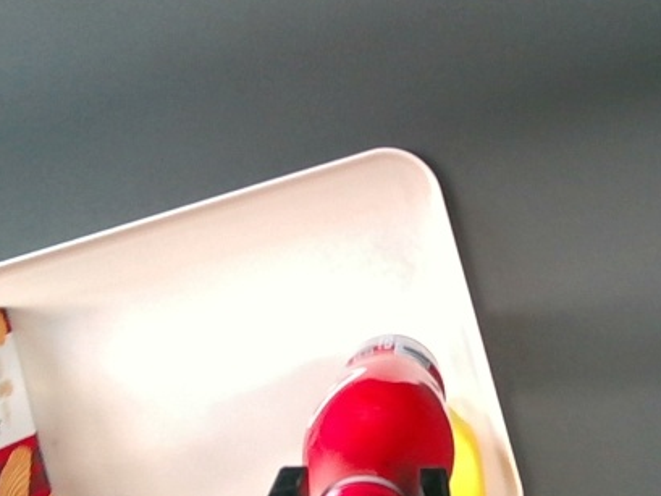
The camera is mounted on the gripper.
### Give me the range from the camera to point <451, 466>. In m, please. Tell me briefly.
In camera coordinates, point <451, 466> has a depth of 0.180 meters.

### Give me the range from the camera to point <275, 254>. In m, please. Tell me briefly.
In camera coordinates, point <275, 254> has a depth of 0.399 meters.

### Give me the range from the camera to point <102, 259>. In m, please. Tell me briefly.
In camera coordinates, point <102, 259> has a depth of 0.416 meters.

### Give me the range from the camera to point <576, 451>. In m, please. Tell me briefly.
In camera coordinates, point <576, 451> has a depth of 0.377 meters.

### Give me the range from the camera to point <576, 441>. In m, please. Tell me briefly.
In camera coordinates, point <576, 441> has a depth of 0.377 meters.

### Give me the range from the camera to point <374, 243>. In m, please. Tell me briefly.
In camera coordinates, point <374, 243> has a depth of 0.389 meters.

